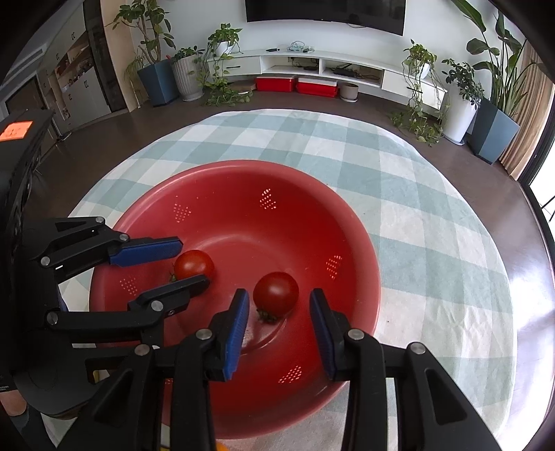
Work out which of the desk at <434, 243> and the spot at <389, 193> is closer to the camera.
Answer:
the desk at <434, 243>
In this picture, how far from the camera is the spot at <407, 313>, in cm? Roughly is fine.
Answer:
about 15 cm
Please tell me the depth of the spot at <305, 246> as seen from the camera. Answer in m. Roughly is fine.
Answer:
about 0.17 m
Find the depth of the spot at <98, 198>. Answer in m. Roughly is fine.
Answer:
about 0.24 m
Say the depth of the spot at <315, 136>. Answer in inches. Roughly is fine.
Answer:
about 11 in
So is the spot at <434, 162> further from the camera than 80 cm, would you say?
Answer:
yes
